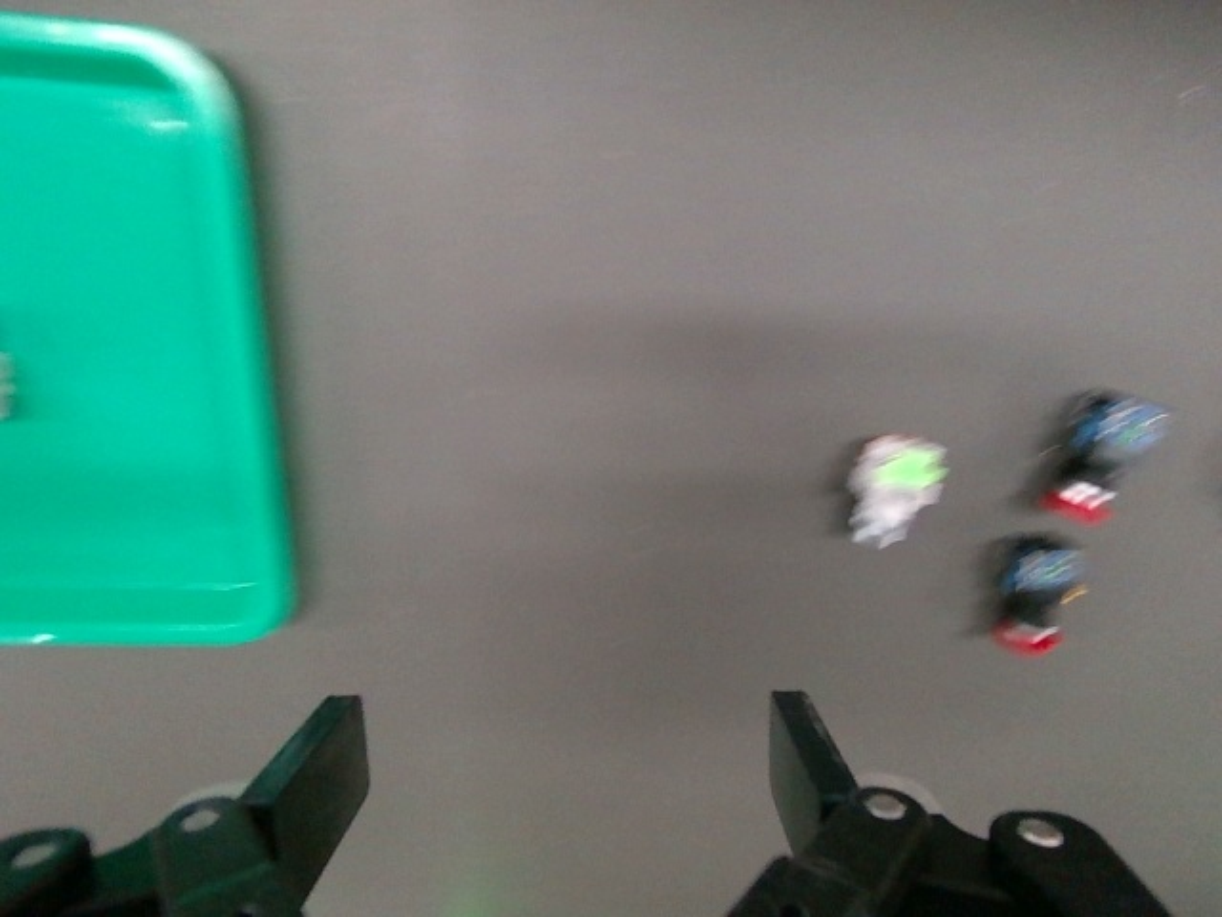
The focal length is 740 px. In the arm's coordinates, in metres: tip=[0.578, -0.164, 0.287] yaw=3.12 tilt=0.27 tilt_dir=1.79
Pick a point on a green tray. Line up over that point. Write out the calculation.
Green tray: at (142, 488)
Going straight down, the gripper lands at: (565, 403)
Gap right in the picture ~ -0.253 m
Gap up in the picture ~ -0.041 m
Picture right, in the arm's axes = (cos(yaw), sin(yaw)) = (cos(3.12), sin(3.12)) = (-1.000, 0.022)
Picture up, in the arm's axes = (-sin(yaw), cos(yaw)) = (-0.022, -1.000)
Move = gap right * picture right + gap up * picture up = -0.253 * (-1.000, 0.022) + (-0.041) * (-0.022, -1.000) = (0.254, 0.035) m
Goal = tip + move = (0.578, -0.164) + (0.254, 0.035) = (0.832, -0.129) m
Length of the move = sqrt(0.254**2 + 0.035**2) = 0.256 m
Lined up to begin with (within 0.02 m)? 0.256 >= 0.02, so no
